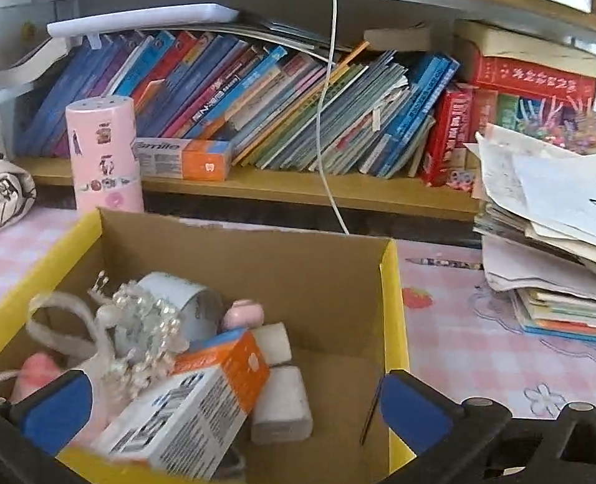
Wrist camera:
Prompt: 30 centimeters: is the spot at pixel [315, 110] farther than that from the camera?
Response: Yep

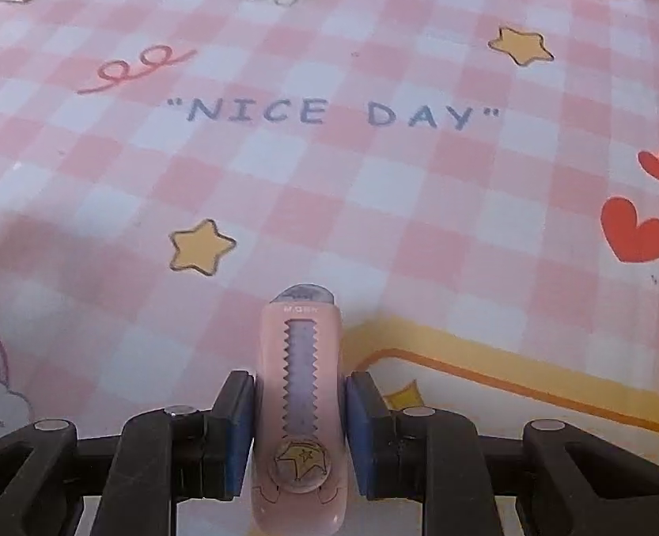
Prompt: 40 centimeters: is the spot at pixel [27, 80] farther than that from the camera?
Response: Nope

